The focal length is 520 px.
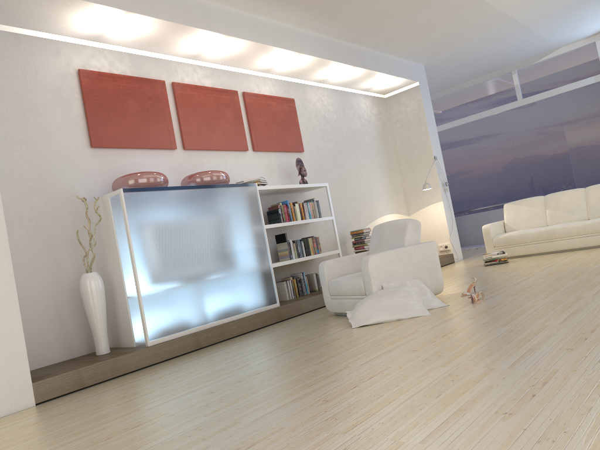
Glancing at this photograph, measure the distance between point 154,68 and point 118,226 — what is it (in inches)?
85.1

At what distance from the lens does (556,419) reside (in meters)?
1.83

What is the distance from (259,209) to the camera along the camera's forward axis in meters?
5.76

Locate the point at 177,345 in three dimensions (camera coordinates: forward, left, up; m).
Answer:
(4.66, 1.10, -1.09)

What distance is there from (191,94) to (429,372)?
4.59 metres

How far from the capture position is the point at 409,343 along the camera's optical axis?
137 inches

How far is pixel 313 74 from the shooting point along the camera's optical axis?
25.2 ft

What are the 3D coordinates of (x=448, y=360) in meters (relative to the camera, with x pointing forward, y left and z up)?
(2.87, -0.82, -0.75)

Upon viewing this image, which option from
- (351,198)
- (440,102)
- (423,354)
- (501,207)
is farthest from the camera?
(501,207)

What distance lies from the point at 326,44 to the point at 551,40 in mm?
4760

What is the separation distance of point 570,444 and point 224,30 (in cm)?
531

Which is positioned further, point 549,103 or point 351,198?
point 549,103

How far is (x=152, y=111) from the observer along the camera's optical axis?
5691 mm

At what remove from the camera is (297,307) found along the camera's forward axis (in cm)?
590

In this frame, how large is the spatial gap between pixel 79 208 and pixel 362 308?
2.81 meters

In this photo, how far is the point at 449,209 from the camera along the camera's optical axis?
9.19 meters

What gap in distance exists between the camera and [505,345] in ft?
9.65

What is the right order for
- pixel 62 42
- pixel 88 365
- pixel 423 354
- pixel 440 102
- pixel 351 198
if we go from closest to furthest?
pixel 423 354, pixel 88 365, pixel 62 42, pixel 351 198, pixel 440 102

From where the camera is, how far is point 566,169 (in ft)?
50.4

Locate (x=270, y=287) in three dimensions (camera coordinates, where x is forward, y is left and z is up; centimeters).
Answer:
(568, 32, -68)

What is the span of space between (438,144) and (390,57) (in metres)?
1.82

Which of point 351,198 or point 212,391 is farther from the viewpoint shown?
point 351,198

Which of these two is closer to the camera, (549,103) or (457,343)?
(457,343)
